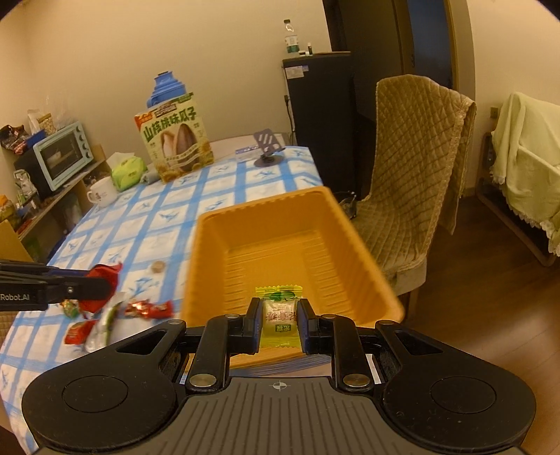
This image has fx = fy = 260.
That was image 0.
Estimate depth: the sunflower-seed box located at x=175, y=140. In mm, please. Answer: 721 mm
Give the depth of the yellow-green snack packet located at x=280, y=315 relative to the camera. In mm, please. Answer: 129 mm
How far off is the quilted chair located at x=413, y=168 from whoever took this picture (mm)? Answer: 746 mm
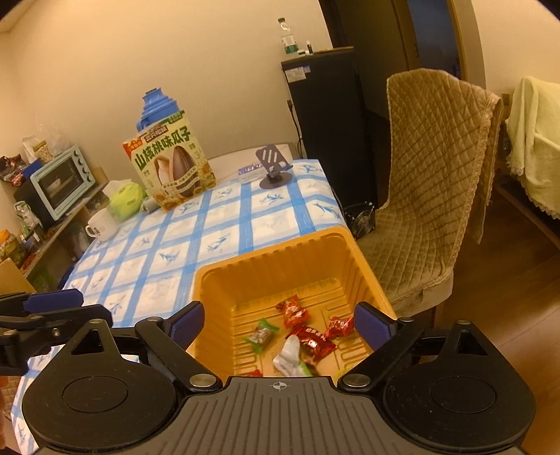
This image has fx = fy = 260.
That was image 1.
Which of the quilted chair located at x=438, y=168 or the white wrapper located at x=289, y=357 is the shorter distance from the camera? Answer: the white wrapper
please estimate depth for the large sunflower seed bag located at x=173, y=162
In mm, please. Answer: 671 mm
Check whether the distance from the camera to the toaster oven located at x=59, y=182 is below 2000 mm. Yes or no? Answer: yes
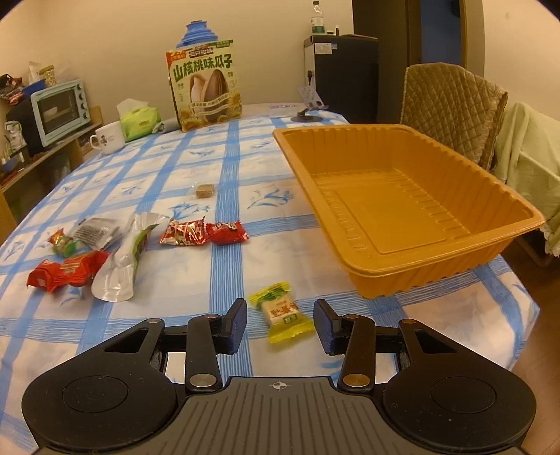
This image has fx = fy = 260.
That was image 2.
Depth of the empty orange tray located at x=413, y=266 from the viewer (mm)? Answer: 130 mm
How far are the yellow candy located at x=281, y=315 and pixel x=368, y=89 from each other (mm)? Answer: 1168 mm
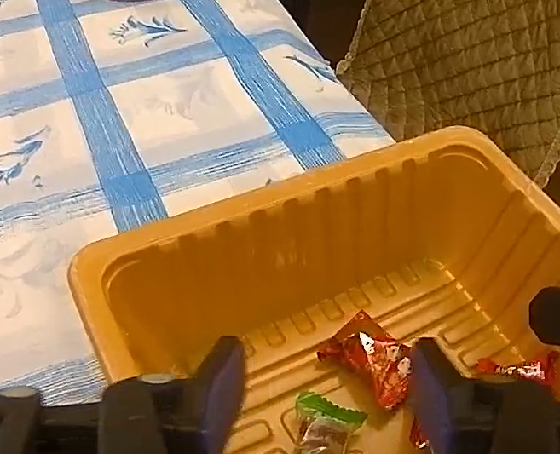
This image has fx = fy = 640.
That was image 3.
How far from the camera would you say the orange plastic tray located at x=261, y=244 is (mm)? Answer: 280 mm
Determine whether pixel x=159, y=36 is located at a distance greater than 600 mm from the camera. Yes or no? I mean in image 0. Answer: yes
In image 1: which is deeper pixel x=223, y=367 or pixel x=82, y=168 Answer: pixel x=82, y=168
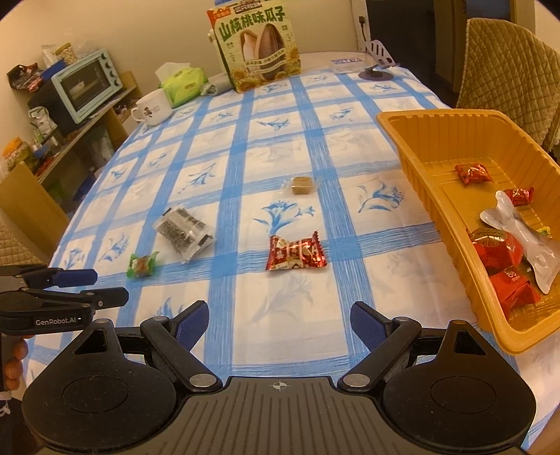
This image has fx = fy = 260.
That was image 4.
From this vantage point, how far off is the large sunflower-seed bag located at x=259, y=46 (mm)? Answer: 509 mm
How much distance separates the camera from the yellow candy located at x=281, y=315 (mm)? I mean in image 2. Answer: 172 mm
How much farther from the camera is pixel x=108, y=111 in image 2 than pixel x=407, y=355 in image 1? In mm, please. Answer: 1116 mm
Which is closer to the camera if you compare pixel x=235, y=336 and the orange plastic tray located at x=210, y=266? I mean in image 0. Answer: pixel x=235, y=336
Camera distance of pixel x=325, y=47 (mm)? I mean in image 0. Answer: 1085 mm
